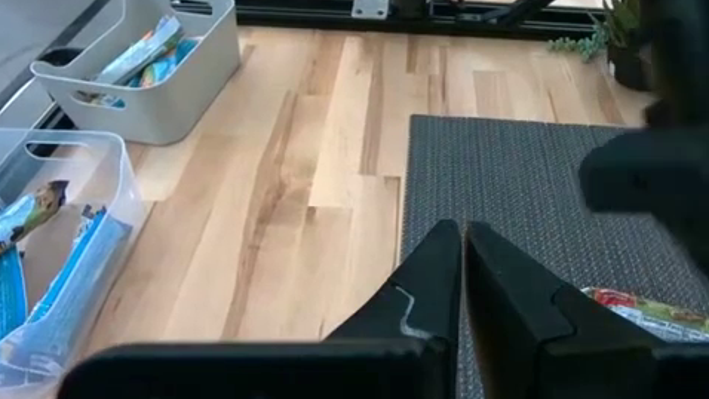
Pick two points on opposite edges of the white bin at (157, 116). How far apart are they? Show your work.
True size ≈ 21.6 cm
Edges: (76, 124), (233, 4)
Size in pixels = √((233 - 76)² + (124 - 4)²) = 198 px
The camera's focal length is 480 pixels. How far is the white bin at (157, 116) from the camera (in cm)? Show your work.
Distance from the camera = focal length × true size / size in pixels = 480 × 21.6 / 198 = 52.4 cm
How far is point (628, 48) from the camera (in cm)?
58.7
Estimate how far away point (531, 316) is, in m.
0.064
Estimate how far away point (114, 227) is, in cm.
38.6
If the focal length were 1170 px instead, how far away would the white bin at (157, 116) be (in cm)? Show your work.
Distance from the camera = focal length × true size / size in pixels = 1170 × 21.6 / 198 = 127.6 cm
